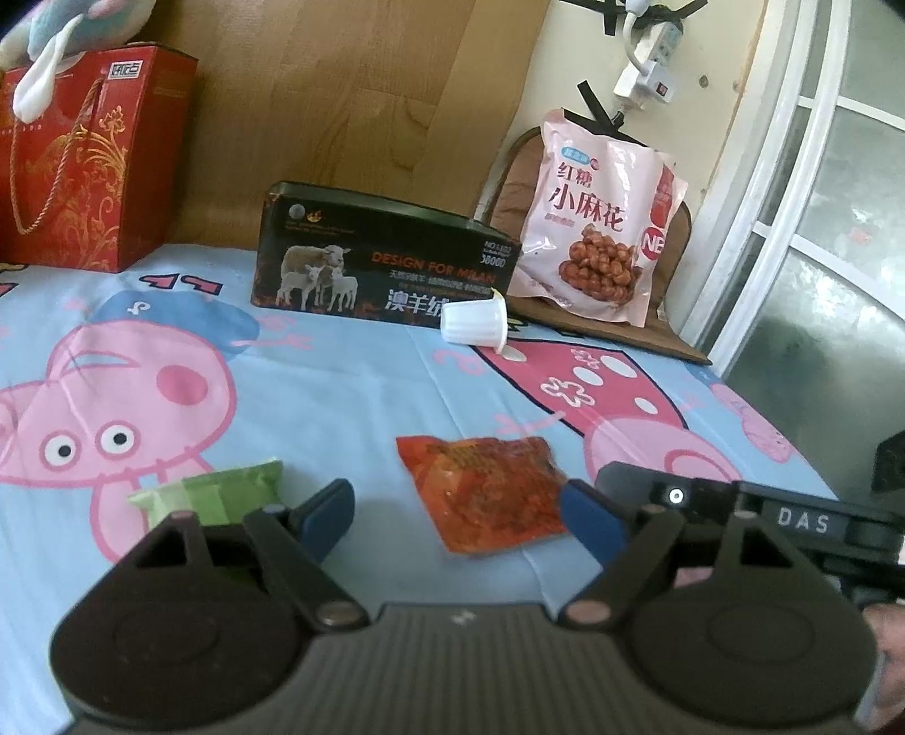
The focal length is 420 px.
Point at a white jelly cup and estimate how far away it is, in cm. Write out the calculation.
Position in the image: (474, 321)
Opposite edges: (440, 321), (507, 321)
Size in the image = 507 - 440 = 67 px
Real size ~ 4.9 cm
Distance from the camera = focal length * real size / size in the image = 420 * 4.9 / 67 = 30.7 cm
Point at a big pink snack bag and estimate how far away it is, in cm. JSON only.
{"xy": [603, 218], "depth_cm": 44.5}
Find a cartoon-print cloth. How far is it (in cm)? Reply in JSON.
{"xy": [340, 396], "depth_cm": 21.9}
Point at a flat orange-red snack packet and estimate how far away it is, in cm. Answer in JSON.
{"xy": [484, 492], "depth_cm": 17.5}
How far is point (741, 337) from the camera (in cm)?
55.6
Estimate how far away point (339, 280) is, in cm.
28.9
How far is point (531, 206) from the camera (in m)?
0.460
